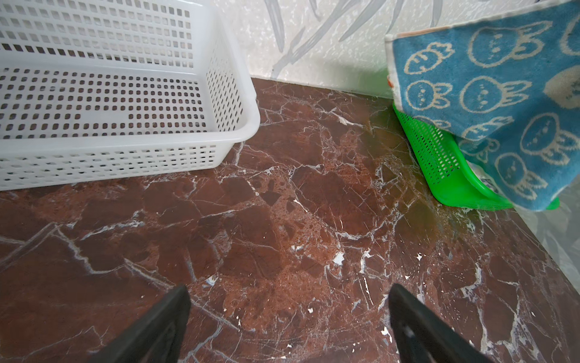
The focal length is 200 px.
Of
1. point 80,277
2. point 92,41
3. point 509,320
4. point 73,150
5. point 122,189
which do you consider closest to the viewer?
point 73,150

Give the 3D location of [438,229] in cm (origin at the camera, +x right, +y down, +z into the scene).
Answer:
(29.2, 8.8, 39.6)

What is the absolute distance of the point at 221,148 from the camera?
240 millimetres

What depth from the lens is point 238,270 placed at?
24.7cm

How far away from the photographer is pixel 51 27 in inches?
10.63

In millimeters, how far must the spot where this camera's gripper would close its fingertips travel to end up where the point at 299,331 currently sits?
181

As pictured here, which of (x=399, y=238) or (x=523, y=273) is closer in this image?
(x=399, y=238)

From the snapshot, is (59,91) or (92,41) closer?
(59,91)

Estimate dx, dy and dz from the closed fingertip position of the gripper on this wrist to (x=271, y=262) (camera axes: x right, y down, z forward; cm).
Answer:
(-2.2, 4.8, 17.0)

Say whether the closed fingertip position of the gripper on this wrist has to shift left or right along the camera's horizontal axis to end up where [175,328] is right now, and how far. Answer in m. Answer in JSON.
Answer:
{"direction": "left", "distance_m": 0.047}

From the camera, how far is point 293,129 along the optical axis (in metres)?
0.398

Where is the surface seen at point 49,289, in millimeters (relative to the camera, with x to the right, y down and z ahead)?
(-221, 94, 187)

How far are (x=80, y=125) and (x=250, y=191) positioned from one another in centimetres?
22.9

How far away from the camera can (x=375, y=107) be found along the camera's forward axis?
0.545 metres

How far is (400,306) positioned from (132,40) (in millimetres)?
438

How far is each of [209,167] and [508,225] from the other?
2.200ft

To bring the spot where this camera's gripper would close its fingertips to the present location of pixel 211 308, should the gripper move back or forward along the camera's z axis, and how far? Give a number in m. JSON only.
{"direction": "forward", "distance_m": 0.126}

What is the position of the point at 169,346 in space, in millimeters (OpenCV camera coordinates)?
(-49, 63, 82)

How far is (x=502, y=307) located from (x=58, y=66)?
788 mm

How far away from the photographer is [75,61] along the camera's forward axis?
29.6cm

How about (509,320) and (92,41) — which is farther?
(509,320)

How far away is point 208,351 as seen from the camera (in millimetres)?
202

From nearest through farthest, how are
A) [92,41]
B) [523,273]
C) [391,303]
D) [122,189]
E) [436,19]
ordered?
[391,303] < [122,189] < [92,41] < [523,273] < [436,19]

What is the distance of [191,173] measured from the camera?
28.7 cm

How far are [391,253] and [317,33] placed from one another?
1.419ft

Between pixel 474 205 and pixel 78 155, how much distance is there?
0.610 meters

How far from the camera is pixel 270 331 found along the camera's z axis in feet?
0.745
